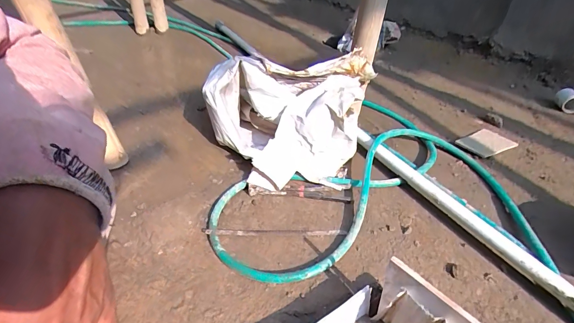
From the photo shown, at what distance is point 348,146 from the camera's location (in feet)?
2.81

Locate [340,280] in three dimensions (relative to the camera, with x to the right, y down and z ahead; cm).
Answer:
(10.3, 22.8, 63.6)

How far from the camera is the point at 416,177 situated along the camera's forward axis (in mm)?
823

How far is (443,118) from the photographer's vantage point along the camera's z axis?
3.741 ft

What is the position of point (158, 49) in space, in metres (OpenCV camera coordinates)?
(-0.624, -0.545, 1.617)

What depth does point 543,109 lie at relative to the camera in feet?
3.91

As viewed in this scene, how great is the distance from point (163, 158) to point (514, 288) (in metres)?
0.85

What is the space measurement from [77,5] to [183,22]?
80.6 cm

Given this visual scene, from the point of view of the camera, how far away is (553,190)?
0.84 meters

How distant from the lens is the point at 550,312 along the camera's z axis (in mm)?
596

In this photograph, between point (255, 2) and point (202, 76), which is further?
point (255, 2)

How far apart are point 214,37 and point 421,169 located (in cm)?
123.1

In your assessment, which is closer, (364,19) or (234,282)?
(234,282)

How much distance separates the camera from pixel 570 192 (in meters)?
0.84

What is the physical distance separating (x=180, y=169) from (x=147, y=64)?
83.5 centimetres

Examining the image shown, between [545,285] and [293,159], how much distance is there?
55.1cm

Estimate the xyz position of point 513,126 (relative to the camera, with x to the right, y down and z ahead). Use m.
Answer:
(0.739, -0.114, 1.083)

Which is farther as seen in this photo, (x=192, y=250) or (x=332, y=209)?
(x=332, y=209)

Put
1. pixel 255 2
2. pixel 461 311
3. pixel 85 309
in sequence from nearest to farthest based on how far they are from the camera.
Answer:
1. pixel 85 309
2. pixel 461 311
3. pixel 255 2

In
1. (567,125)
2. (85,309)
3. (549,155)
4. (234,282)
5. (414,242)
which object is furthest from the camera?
(567,125)

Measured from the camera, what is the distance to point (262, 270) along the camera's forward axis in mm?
636

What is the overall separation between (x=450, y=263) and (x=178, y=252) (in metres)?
0.55

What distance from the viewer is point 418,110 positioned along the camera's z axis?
3.809ft
